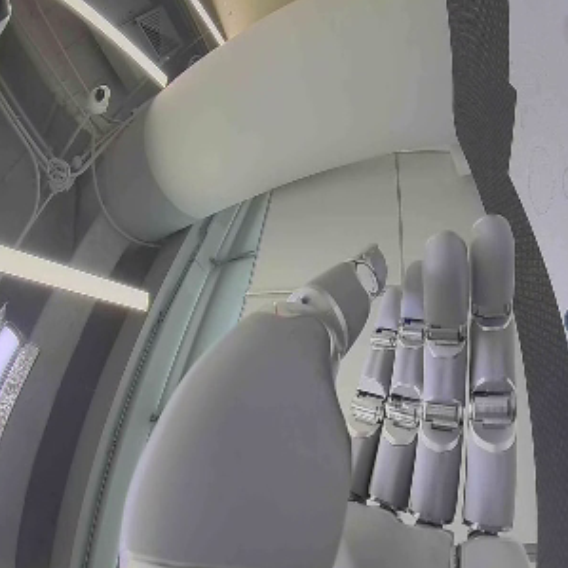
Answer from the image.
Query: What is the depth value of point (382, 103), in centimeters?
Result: That's 96.2 centimetres.
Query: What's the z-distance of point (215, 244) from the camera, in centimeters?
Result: Estimated at 241.4 centimetres.
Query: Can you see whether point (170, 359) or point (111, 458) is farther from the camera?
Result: Point (170, 359) is deeper.
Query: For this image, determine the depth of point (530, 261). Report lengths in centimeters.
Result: About 22.8 centimetres.
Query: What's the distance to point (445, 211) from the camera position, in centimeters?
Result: It's roughly 107.9 centimetres from the lens.
